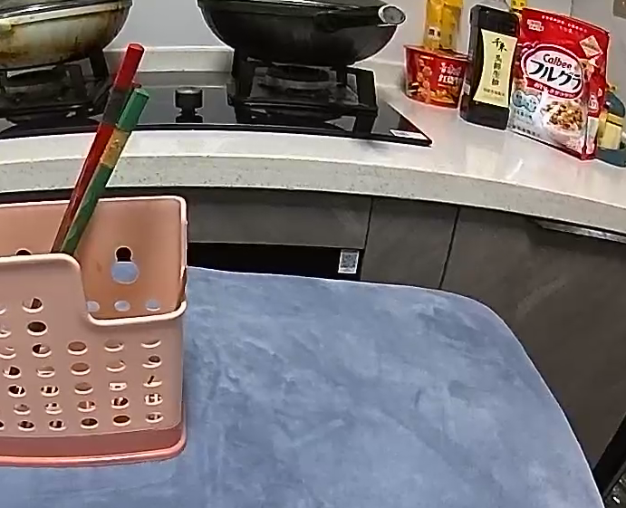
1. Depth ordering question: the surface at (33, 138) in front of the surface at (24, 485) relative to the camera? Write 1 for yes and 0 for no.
0
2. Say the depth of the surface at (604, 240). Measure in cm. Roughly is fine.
77 cm.
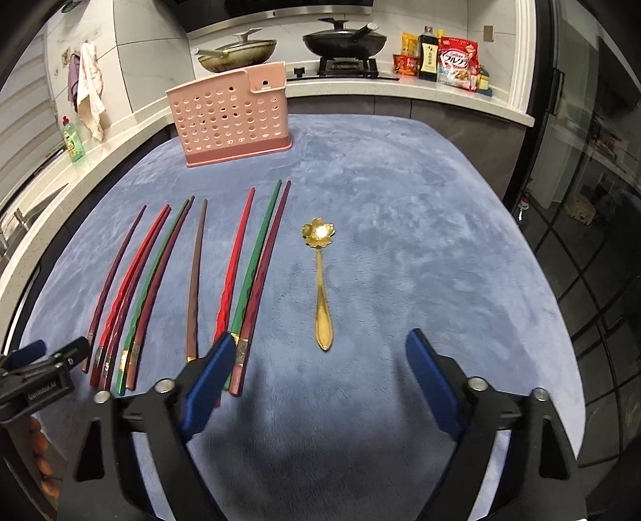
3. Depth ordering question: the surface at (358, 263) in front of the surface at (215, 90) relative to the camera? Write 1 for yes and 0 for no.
1
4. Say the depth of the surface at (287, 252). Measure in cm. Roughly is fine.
21 cm.
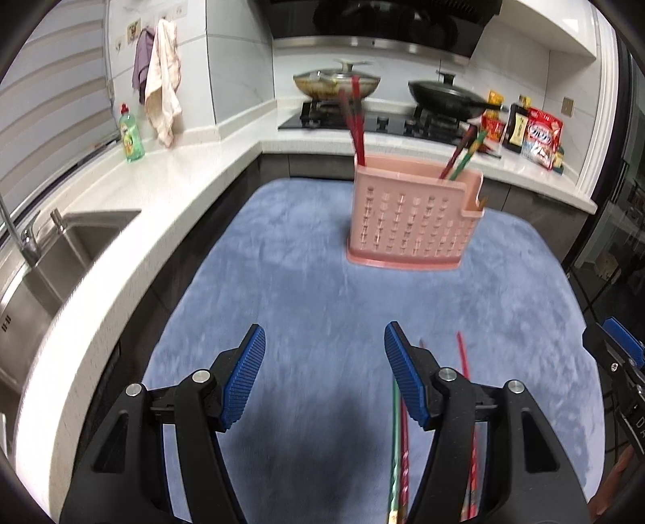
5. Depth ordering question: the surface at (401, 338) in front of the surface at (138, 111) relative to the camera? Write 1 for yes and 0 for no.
1
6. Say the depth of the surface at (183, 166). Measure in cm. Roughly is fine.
52 cm.
